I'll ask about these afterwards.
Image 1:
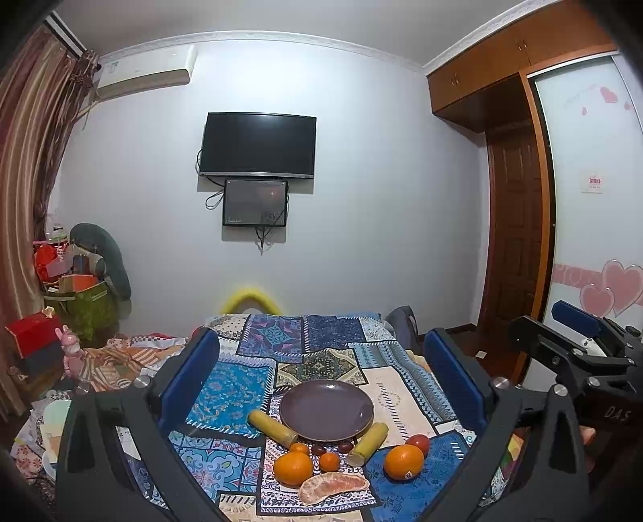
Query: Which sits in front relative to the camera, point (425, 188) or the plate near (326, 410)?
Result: plate near (326, 410)
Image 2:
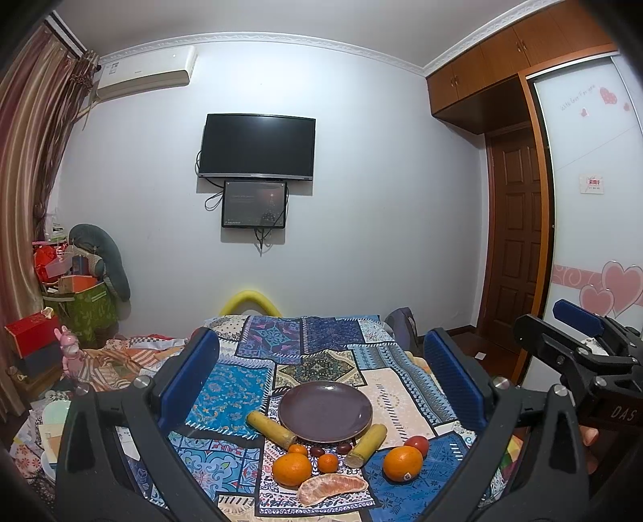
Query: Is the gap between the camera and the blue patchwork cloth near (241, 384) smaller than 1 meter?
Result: Yes.
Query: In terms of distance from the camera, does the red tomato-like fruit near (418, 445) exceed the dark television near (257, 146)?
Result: No.
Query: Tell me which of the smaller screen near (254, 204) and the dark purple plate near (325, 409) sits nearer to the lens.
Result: dark purple plate
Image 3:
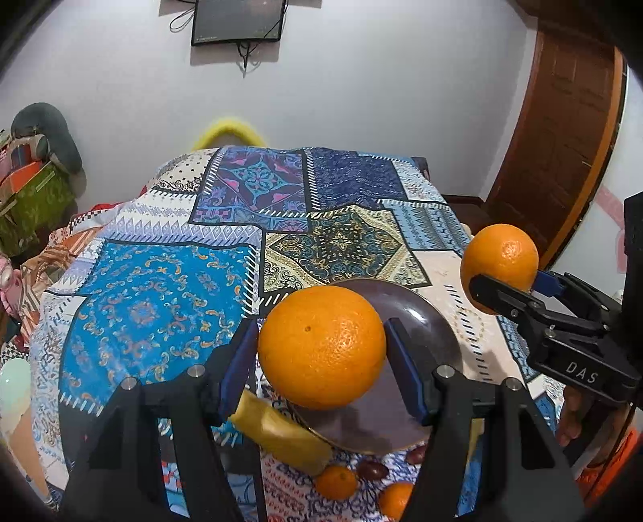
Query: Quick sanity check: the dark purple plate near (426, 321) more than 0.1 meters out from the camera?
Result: Yes.
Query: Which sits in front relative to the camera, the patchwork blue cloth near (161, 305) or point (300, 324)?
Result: point (300, 324)
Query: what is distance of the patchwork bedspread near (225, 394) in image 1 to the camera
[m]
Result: 0.46
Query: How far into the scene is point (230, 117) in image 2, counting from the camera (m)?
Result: 1.31
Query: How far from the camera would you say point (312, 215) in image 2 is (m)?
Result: 1.60
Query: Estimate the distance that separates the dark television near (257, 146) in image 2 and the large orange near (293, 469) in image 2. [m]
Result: 1.55
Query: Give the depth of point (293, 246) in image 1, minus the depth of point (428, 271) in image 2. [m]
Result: -0.31
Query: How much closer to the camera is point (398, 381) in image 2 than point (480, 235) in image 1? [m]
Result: 1.47
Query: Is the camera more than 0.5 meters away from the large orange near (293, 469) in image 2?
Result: No.
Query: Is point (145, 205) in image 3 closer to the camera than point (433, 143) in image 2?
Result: Yes.
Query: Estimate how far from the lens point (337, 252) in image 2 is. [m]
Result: 1.67
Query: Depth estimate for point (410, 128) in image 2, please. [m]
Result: 1.72
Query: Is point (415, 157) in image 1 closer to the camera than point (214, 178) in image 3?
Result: No.
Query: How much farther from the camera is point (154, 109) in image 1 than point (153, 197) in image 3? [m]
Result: 0.86
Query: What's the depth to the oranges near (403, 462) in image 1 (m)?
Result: 0.26
